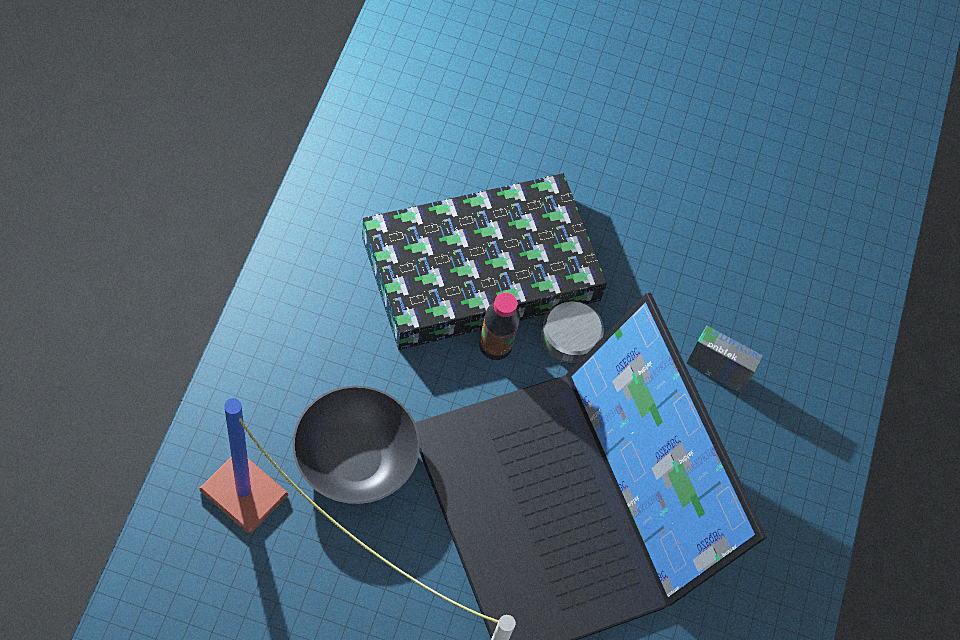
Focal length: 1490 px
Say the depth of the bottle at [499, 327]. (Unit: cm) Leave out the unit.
198

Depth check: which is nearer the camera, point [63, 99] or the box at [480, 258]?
box at [480, 258]

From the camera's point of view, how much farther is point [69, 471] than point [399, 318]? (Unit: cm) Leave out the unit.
76

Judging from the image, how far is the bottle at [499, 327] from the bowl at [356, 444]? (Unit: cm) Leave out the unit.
25

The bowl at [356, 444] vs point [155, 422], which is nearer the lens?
bowl at [356, 444]

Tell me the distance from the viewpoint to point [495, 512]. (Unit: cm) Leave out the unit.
195

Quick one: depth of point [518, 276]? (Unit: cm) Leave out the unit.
207

